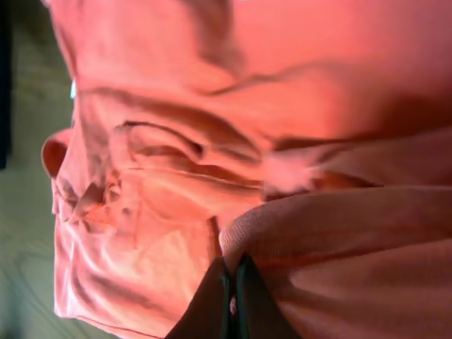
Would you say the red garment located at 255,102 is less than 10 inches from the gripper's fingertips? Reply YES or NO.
YES
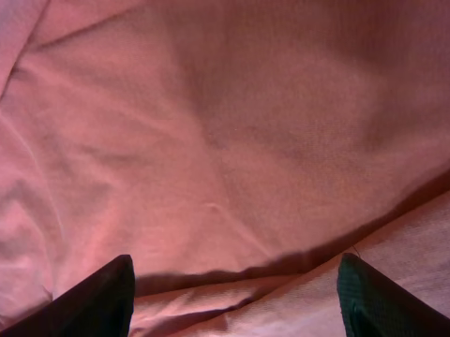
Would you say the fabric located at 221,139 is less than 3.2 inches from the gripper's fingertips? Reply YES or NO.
YES
